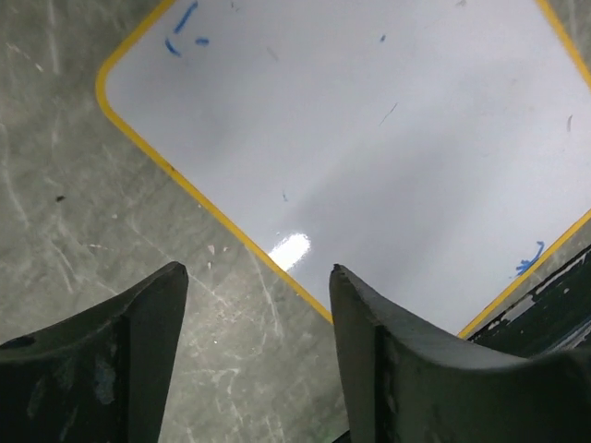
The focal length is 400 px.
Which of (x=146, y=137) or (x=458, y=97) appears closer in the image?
(x=146, y=137)

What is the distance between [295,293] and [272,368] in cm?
6.8

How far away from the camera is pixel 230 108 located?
27.2 cm

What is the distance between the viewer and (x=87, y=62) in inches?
9.73

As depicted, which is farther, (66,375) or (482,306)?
(482,306)

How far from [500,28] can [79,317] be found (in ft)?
1.088

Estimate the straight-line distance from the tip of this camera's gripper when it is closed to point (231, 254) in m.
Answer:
0.152

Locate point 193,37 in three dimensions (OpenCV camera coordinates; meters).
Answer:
(-0.067, -0.120, 0.257)

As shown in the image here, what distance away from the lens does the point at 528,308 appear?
1.204 ft

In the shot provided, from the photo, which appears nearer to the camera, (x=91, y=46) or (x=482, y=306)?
(x=91, y=46)

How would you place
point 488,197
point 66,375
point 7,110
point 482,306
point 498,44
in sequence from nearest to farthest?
point 66,375, point 7,110, point 498,44, point 488,197, point 482,306

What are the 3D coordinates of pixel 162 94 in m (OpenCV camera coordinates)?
(-0.089, -0.085, 0.261)

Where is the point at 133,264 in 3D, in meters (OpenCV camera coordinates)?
(-0.118, 0.031, 0.283)

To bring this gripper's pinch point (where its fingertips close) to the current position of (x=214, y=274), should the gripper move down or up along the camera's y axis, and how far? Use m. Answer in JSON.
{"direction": "down", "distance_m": 0.022}

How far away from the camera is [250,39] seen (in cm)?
26.4

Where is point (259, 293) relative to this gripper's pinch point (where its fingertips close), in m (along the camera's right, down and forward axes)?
(-0.014, 0.037, 0.160)

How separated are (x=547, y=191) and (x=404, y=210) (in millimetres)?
126

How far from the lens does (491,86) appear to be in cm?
30.6

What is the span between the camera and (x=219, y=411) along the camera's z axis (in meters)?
0.326

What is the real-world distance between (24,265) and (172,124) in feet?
0.472

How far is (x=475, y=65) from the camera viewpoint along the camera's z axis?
0.983ft

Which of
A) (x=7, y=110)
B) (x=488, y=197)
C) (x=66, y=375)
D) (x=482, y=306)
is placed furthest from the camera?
(x=482, y=306)

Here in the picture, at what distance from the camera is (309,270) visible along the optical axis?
31.0 centimetres

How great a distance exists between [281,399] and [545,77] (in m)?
0.331

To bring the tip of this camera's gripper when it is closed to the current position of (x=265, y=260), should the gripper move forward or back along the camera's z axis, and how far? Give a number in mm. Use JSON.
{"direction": "forward", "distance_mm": 152}

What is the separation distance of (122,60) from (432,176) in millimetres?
237

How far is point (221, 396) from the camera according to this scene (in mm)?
324
